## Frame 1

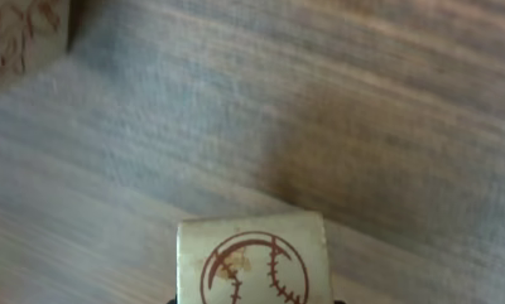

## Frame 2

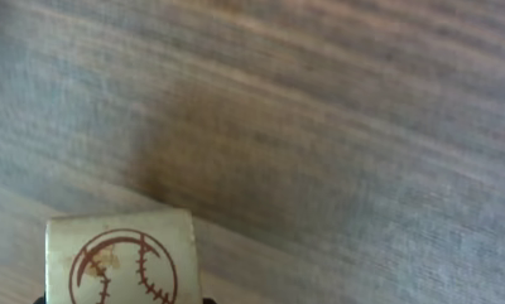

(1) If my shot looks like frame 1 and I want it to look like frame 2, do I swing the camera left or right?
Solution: right
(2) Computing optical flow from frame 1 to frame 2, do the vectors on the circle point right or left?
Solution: left
